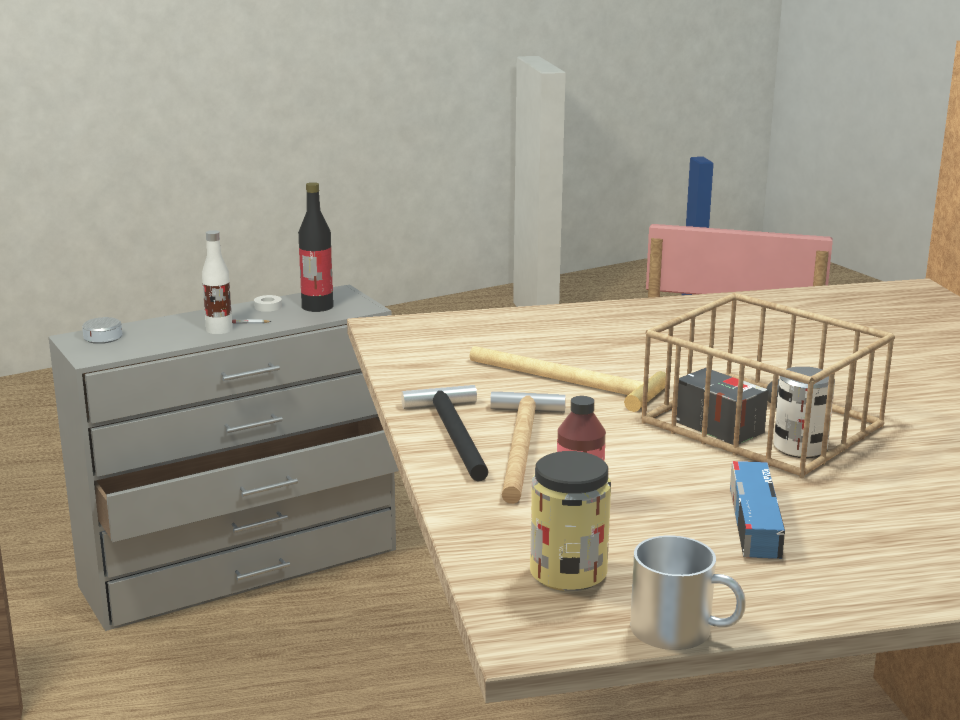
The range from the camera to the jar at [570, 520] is one hundred fifty centimetres.
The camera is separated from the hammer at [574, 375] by two hundred ten centimetres.
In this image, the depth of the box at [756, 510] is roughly one hundred sixty-four centimetres.
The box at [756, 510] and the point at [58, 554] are two hundred thirty centimetres apart.
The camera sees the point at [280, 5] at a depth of four hundred sixty-three centimetres.
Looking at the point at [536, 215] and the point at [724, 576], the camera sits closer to the point at [724, 576].
